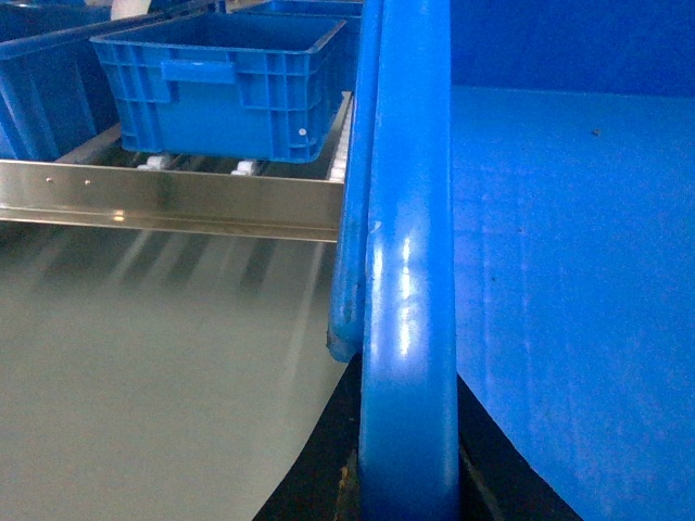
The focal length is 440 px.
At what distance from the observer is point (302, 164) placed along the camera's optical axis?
754mm

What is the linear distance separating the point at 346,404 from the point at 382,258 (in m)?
0.027

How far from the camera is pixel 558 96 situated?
26.6 centimetres

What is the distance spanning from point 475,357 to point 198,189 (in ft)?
1.743

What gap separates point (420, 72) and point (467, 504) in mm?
82

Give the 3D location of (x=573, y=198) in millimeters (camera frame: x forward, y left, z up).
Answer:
(267, -132, 44)

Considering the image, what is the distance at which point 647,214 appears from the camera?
26.5 centimetres

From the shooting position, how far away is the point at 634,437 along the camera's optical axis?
213 mm

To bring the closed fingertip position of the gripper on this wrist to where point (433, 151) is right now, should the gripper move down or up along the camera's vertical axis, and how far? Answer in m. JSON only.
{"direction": "up", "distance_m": 0.046}

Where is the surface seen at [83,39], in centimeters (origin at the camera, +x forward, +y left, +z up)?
(64.6, 40.7, 34.2)

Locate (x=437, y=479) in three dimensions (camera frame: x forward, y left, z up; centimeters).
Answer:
(6.3, -1.1, -3.0)

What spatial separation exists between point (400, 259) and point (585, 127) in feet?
0.868

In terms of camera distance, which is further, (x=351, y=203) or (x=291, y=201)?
(x=291, y=201)

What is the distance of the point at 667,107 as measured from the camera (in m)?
0.281

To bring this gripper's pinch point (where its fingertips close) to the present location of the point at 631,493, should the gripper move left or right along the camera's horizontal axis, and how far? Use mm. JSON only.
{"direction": "right", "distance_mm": 117}

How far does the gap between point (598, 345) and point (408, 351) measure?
0.660 feet

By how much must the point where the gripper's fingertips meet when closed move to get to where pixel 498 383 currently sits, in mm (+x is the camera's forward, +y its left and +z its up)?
(120, -62, -35)

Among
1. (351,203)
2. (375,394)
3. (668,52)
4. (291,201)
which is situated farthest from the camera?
(291,201)

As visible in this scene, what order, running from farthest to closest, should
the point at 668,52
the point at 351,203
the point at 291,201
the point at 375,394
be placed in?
the point at 291,201 > the point at 668,52 > the point at 351,203 > the point at 375,394

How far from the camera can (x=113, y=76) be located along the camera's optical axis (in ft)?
2.076

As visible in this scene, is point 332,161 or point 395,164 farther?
point 332,161

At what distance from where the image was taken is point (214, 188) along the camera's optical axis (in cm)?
63.7

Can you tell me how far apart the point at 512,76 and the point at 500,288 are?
125 mm

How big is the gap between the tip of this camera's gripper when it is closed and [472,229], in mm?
175

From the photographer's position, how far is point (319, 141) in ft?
2.418

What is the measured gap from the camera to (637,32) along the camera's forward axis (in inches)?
9.05
